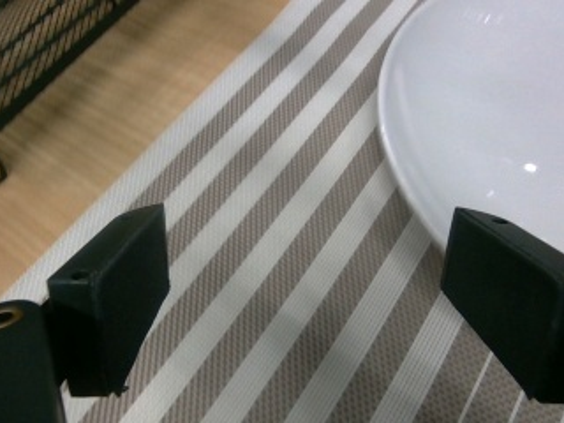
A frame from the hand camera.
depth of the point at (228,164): 0.173 m.
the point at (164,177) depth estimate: 0.171 m.
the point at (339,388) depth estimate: 0.131 m.
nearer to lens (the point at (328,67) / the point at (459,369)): The point at (459,369).
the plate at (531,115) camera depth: 0.175 m.
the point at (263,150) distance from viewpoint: 0.175 m.
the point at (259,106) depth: 0.187 m.
